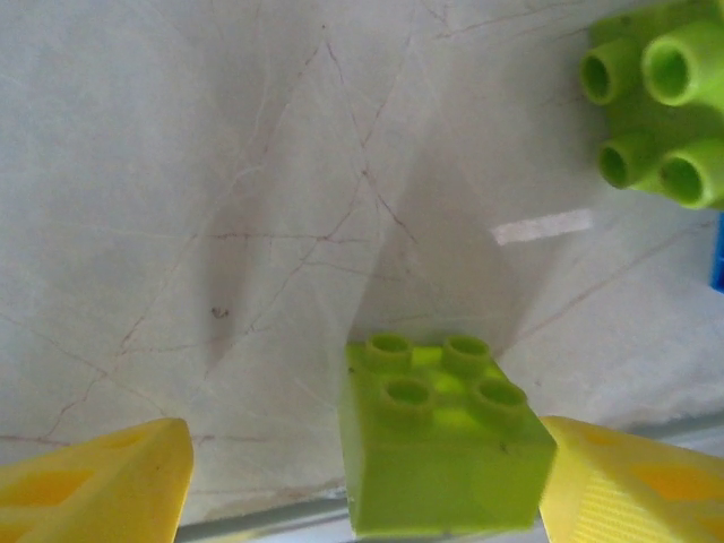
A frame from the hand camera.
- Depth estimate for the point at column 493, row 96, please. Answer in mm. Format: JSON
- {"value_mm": 80}
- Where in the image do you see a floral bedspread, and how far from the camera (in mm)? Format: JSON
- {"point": null, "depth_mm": null}
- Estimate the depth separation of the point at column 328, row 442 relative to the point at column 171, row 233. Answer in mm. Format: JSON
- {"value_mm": 21}
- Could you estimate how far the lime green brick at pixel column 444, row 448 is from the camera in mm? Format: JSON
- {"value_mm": 67}
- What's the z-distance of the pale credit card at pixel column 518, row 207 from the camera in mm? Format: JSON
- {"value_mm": null}
